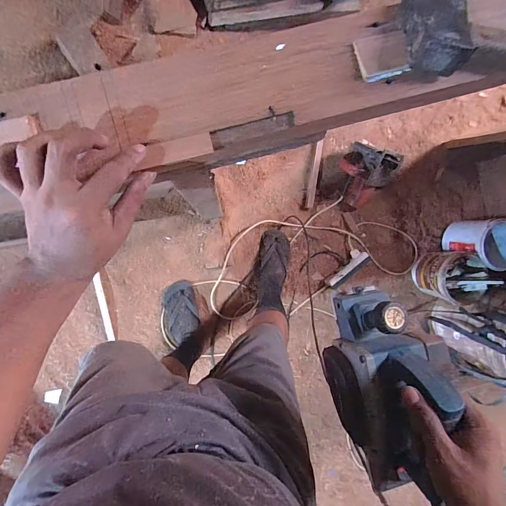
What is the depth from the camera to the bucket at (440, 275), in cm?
127.3
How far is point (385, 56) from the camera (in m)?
0.34
